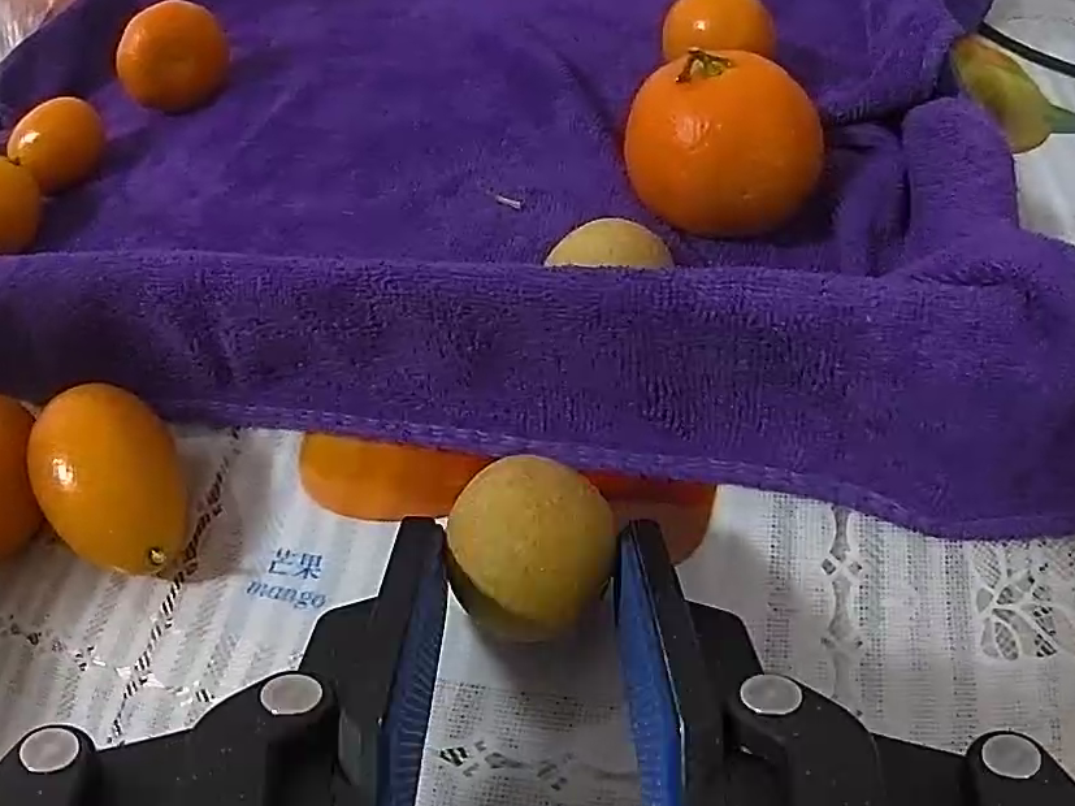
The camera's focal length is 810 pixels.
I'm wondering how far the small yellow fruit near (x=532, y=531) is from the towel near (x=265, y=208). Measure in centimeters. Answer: 14.1 cm
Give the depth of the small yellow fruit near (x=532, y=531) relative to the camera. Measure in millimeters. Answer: 109 mm
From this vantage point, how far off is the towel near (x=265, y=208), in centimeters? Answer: 21.2 cm
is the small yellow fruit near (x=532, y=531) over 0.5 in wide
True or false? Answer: true
